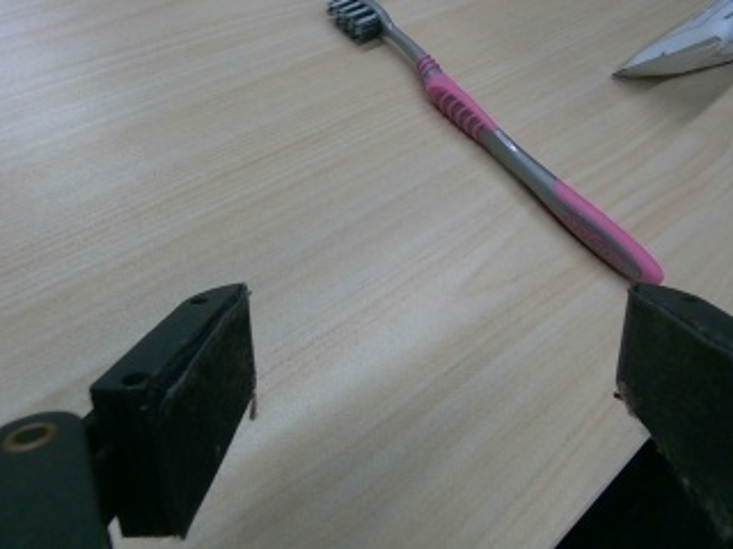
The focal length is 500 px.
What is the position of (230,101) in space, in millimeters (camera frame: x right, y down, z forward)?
(-51, -65, 189)

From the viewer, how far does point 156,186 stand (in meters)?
0.162

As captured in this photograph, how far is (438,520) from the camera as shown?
11.6 centimetres

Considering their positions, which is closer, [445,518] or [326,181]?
[445,518]

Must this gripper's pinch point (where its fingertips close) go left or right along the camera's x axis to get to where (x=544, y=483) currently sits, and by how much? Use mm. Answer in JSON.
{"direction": "right", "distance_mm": 28}

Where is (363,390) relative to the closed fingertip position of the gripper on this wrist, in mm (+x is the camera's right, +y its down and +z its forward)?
(-18, 24, 20)

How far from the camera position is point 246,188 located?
166 millimetres

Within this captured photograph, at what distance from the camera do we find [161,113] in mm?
182

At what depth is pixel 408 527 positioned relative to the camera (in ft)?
0.375

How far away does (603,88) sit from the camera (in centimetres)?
22.5

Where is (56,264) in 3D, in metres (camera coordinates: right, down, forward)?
(-0.086, -0.003, 0.143)

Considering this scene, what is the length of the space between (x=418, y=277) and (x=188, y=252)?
2.71 inches

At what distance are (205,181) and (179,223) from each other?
1.9 cm

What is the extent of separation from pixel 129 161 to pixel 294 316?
0.080 m

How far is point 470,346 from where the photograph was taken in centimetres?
14.3

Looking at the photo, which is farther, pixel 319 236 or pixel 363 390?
pixel 319 236

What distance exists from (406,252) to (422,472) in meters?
0.067

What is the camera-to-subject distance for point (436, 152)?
18.6 centimetres

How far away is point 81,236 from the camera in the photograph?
14.9cm

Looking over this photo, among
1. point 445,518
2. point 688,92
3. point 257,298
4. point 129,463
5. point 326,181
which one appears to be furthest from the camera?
point 688,92

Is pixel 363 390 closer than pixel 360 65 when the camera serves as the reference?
Yes

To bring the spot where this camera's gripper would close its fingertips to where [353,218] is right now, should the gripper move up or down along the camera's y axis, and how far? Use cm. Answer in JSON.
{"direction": "up", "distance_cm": 2.5}

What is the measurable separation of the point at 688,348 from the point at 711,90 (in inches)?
8.92

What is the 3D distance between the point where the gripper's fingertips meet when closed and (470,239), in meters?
0.059

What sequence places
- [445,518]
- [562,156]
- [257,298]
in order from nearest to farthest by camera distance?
[445,518]
[257,298]
[562,156]

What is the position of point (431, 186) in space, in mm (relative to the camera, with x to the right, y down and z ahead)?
(24, -31, 176)

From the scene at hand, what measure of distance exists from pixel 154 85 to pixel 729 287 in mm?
222
